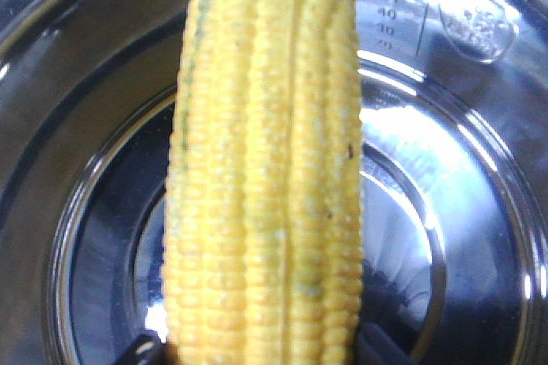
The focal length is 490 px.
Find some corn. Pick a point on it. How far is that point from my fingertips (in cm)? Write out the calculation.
Where the fingertips would meet: pixel (257, 362), depth ≈ 11.7 cm
Corn: pixel (263, 270), depth ≈ 10.0 cm
Forward = object depth - fingertip depth = 10.0 - 11.7 = -1.7 cm
Right of the fingertips ≈ 0.1 cm
Down from the fingertips ≈ -2.3 cm
Total distance = √(forward² + right² + down²) = √((-1.7)² + 0.1² + (-2.3)²) = 2.9 cm
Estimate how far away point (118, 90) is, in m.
0.20
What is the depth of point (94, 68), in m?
0.18
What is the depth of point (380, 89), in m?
0.19
